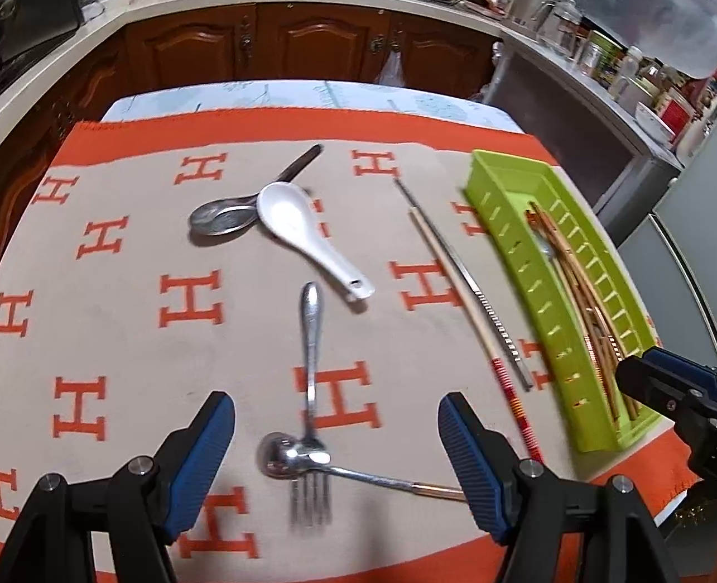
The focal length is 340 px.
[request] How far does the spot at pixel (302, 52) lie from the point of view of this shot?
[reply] About 77.6 centimetres
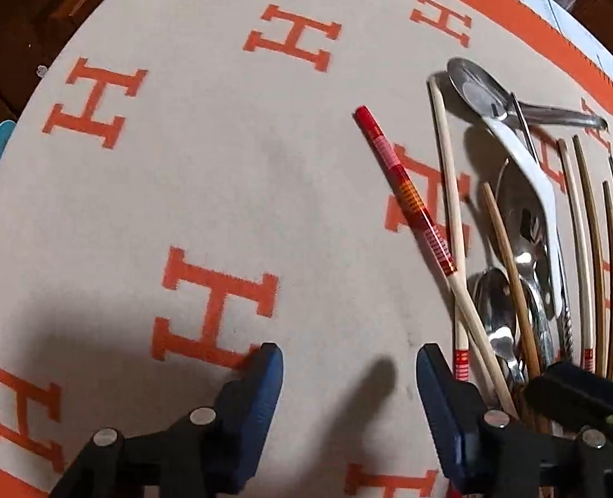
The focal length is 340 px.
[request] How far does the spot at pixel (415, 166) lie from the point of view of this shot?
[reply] About 15.8 centimetres
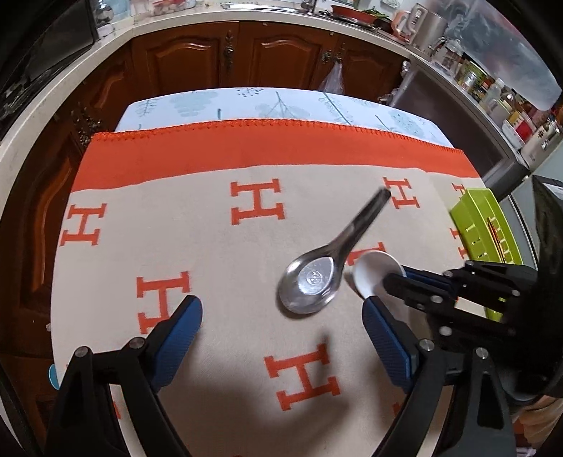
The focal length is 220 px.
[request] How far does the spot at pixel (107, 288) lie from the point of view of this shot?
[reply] About 13.3 centimetres
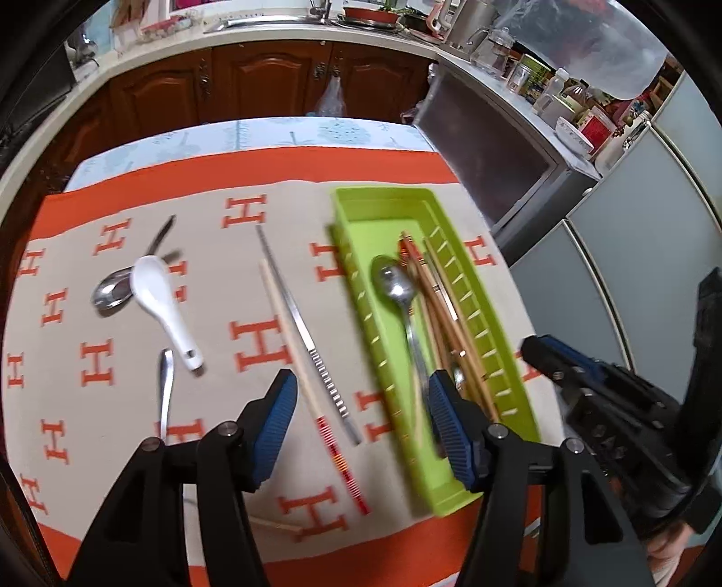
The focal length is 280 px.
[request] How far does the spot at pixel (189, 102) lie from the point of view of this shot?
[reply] About 56.8 centimetres
